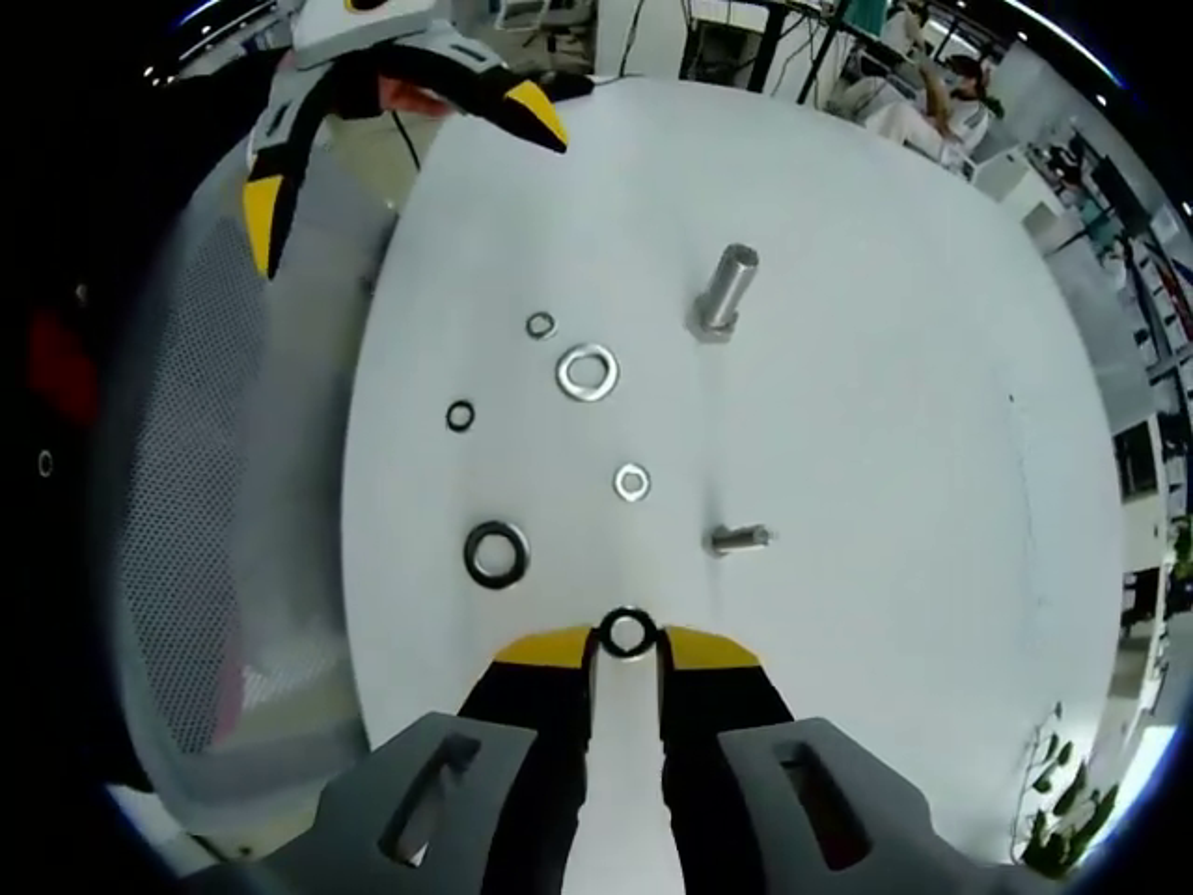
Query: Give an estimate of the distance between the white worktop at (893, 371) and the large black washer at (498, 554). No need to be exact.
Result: 0.30 metres
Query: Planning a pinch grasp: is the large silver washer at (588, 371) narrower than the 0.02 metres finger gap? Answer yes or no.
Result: no
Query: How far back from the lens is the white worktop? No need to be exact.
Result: 0.24 metres
